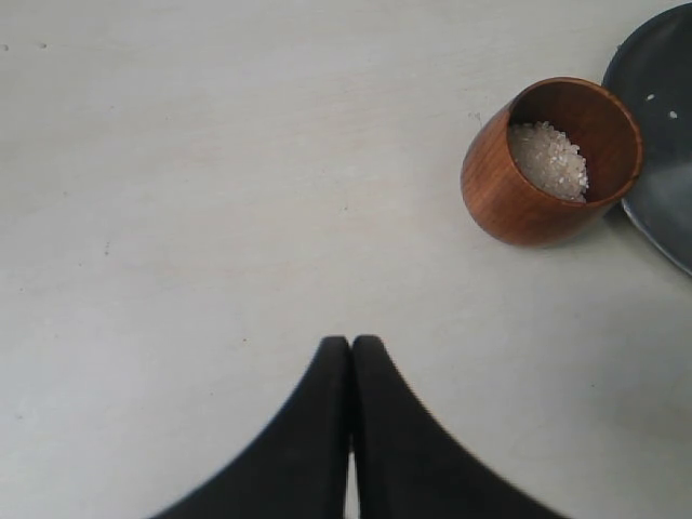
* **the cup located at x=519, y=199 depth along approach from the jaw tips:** 0.14 m
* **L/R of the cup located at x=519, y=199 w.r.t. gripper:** Right
